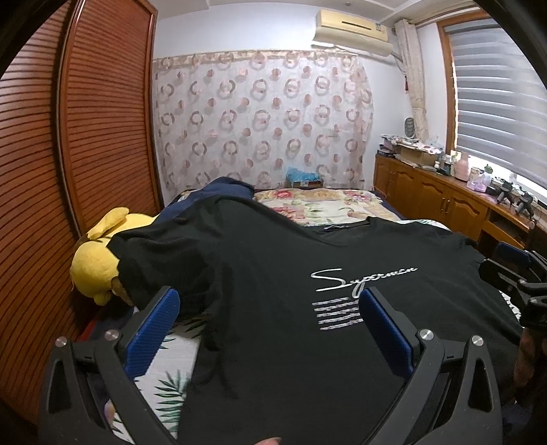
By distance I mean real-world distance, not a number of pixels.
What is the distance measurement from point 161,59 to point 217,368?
8.259 feet

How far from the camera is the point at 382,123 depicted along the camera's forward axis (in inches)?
78.70

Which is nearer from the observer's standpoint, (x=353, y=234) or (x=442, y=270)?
(x=442, y=270)

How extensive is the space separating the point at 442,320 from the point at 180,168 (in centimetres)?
230.1

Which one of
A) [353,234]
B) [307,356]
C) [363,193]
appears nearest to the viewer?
[307,356]

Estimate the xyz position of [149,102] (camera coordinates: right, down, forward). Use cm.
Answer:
(-73.0, -71.6, 96.4)

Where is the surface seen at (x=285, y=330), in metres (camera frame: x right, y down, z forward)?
(0.014, 0.122, 0.222)

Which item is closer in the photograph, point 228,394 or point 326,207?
point 228,394

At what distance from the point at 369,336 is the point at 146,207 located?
120.4cm

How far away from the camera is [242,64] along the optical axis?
166.1 cm

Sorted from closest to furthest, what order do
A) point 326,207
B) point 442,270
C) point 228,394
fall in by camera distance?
1. point 228,394
2. point 442,270
3. point 326,207

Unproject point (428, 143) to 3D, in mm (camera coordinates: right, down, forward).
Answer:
(1579, -815, 1652)

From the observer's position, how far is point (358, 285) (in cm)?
29.4

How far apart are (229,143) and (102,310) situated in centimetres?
185.6

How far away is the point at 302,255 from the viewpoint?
1.158 ft

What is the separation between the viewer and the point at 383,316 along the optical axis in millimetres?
79

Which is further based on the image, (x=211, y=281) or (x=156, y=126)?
(x=156, y=126)

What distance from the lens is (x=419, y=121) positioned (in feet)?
5.40

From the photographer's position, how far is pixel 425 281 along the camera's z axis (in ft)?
0.93

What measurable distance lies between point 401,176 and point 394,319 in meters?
2.11

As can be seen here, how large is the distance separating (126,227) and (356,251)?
68.6cm

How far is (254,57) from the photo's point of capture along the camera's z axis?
163.7 cm

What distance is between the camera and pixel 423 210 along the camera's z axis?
1475 mm
